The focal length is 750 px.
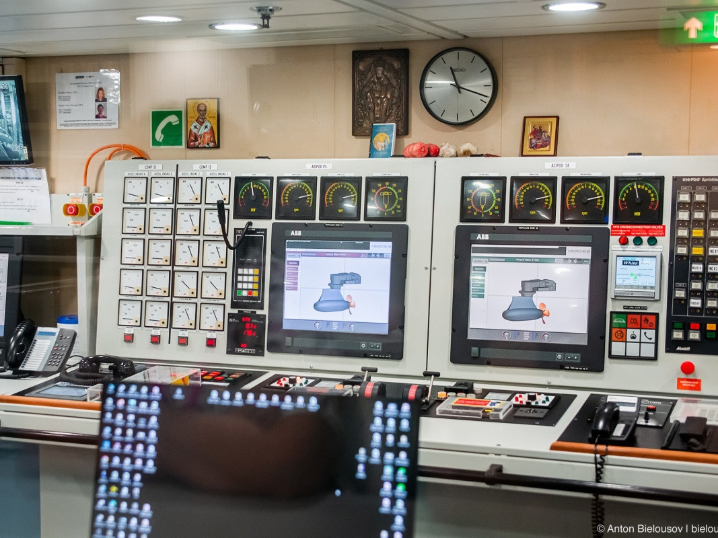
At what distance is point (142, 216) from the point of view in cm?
286

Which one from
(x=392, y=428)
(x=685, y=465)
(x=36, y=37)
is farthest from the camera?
(x=36, y=37)

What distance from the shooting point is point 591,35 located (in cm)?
252

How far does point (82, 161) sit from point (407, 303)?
124 centimetres

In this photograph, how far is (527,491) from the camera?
2.07m

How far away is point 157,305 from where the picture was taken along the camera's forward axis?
281cm

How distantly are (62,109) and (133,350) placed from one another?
89cm

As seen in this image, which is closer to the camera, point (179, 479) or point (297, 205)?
point (179, 479)

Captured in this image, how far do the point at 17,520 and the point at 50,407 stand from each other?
58 centimetres

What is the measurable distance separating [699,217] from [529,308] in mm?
606

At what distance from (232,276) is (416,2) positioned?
3.82ft

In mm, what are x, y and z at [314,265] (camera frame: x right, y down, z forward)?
(-160, -13, 2707)

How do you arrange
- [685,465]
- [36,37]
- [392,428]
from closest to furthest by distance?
[392,428], [685,465], [36,37]

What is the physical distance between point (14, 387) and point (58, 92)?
3.31ft

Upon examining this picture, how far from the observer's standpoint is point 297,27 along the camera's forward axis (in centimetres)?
245

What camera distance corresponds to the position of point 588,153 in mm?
2652

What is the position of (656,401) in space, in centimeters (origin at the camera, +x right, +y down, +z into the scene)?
(94, 42, 237)

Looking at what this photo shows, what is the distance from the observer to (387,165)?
8.86 feet

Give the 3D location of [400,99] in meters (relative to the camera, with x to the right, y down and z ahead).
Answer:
(0.15, -0.63, 2.81)

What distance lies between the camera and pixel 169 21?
2.31 m

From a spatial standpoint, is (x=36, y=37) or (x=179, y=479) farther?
(x=36, y=37)

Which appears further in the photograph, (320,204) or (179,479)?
(320,204)

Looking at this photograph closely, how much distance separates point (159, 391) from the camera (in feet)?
3.95
